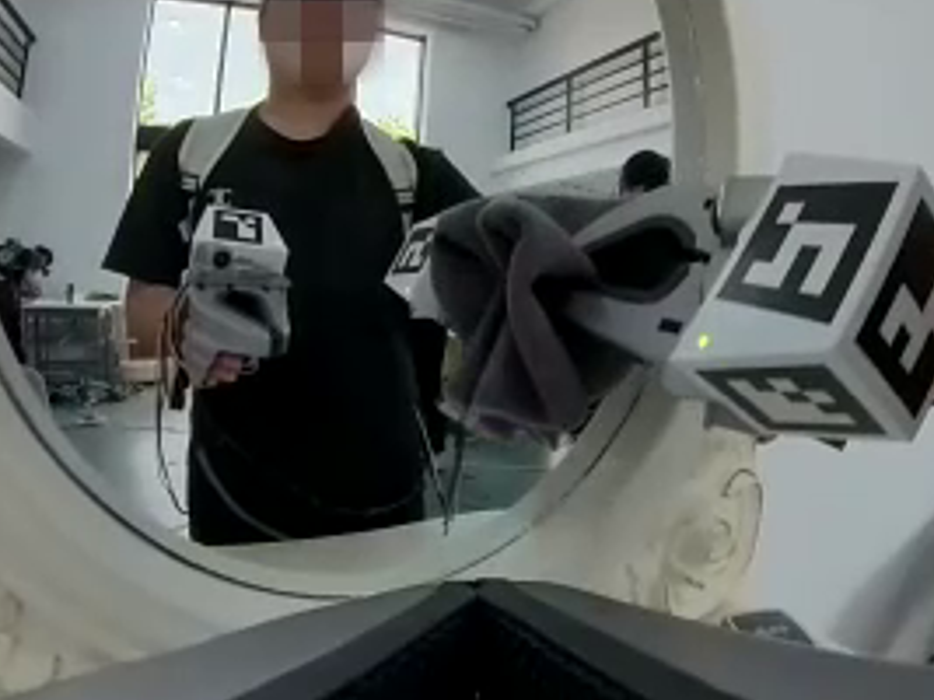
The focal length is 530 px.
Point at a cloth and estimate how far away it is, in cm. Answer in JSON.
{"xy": [501, 260], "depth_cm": 26.8}
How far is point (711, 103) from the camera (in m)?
0.353
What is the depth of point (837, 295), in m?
0.132
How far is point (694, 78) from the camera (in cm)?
36.3
